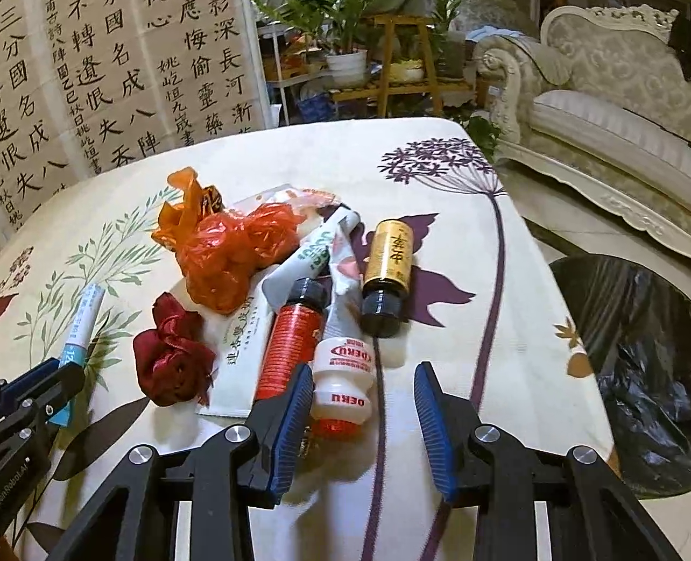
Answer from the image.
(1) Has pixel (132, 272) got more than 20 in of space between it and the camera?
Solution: Nope.
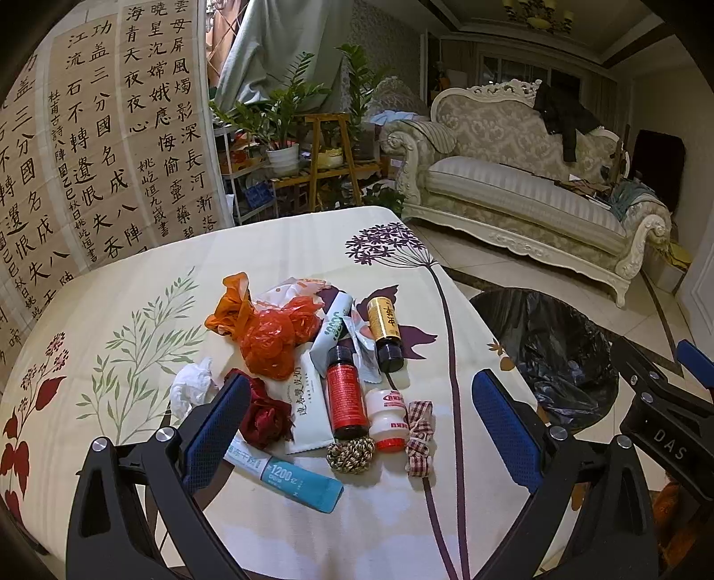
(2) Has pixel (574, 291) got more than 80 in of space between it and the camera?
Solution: Nope.
